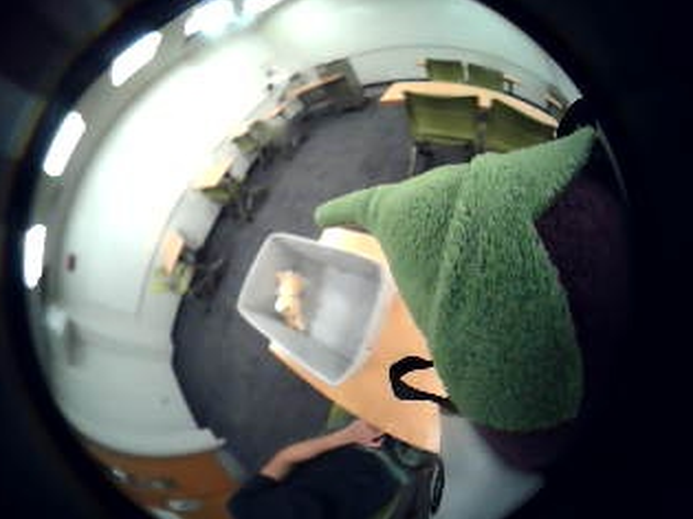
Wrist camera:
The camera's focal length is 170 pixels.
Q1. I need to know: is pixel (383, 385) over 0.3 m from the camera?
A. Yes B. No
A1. A

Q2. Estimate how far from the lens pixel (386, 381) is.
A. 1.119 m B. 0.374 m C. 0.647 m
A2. B

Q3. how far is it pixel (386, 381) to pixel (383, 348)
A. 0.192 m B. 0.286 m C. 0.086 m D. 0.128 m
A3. C

